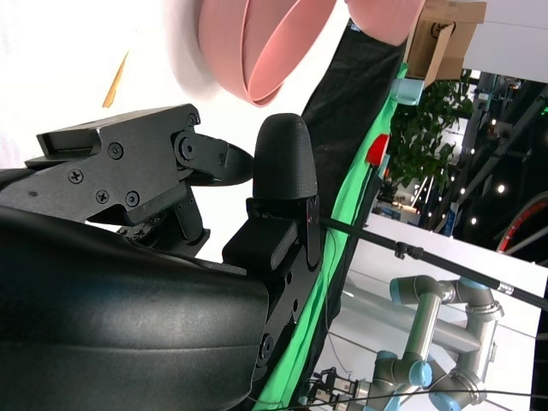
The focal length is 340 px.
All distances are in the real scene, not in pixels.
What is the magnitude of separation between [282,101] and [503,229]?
4.964 metres

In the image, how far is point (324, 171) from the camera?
3.227 feet

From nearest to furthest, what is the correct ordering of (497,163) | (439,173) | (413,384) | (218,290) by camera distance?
(218,290)
(413,384)
(439,173)
(497,163)

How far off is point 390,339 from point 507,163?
12.390 ft

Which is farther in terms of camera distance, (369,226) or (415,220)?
(415,220)

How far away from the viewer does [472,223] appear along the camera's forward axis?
4760mm

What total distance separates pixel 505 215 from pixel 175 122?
535.9 centimetres

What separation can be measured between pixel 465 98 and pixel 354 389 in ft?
11.249

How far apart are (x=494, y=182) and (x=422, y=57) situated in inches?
137.92

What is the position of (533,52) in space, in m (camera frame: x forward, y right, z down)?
(1.966, 1.517, -0.913)

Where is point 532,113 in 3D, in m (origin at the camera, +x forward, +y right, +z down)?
(4.065, 3.118, -1.147)

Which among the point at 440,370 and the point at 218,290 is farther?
the point at 440,370

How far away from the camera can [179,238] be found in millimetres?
124

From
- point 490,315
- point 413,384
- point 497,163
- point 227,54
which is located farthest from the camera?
point 497,163

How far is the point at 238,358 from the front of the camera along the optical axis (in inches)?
3.25

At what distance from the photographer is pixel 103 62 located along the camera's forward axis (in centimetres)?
21.3

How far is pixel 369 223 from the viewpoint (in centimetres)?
177.1

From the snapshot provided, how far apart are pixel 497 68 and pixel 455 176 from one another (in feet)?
9.940

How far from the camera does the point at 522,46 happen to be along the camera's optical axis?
195.9 centimetres

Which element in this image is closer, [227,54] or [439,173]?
[227,54]

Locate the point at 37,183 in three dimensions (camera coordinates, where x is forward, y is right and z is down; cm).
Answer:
(6.6, -4.7, -0.5)

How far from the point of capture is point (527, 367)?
158.3 cm

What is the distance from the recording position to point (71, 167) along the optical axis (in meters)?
0.072
